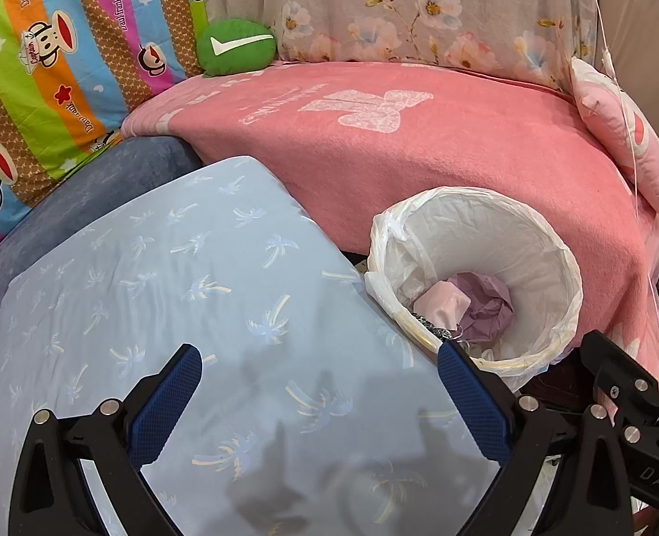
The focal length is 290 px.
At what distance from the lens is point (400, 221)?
1.041 feet

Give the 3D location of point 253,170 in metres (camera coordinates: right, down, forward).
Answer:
(-0.127, -0.162, 0.453)

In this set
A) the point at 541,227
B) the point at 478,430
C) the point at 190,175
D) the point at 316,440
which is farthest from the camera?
the point at 190,175

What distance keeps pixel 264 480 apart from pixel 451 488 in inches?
5.27

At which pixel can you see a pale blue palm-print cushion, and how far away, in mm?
[180,292], 290 mm

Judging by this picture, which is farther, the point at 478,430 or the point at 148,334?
the point at 148,334

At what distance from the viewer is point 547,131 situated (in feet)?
1.359

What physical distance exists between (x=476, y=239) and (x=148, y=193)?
1.849 ft

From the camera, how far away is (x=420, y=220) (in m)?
0.353

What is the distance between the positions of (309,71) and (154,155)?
552 millimetres

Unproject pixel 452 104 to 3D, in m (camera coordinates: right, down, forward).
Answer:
(0.263, -0.341, 0.500)

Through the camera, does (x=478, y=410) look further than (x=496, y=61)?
No

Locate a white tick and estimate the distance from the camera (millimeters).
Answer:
[232,44], 896 millimeters

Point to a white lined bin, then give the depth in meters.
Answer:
(478, 235), 0.374 meters

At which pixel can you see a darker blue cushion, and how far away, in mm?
(91,198), 532 mm

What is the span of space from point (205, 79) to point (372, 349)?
48.77 inches

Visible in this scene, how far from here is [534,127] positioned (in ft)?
1.390

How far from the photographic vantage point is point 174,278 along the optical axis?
0.995 feet

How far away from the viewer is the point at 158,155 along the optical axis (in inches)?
25.70

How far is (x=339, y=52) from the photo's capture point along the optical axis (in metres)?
0.910

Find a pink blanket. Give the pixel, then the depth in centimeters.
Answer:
(406, 155), 38.2 centimeters

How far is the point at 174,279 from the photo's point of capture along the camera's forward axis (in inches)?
11.89

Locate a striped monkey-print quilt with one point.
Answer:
(31,70)
